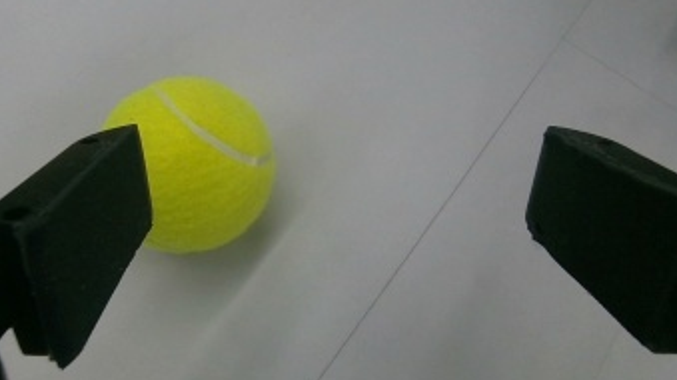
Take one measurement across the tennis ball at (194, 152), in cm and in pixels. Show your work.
Real size ≈ 6.2 cm
Endpoints: (169, 79), (226, 243)
Size in pixels = sqrt((226 - 169)^2 + (243 - 79)^2) = 174 px
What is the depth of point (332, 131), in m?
0.215
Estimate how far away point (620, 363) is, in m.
0.187
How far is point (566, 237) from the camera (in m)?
0.085
